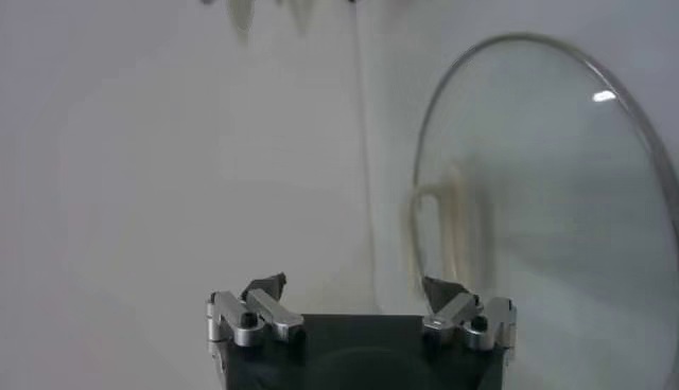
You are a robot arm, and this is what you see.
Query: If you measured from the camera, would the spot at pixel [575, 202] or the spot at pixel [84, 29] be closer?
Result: spot at pixel [575, 202]
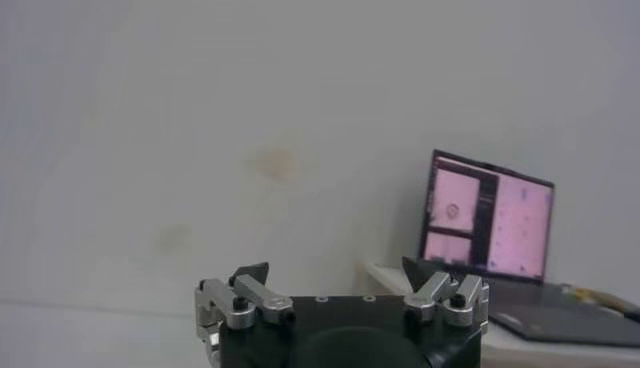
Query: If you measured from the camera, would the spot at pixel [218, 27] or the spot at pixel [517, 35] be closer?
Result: spot at pixel [218, 27]
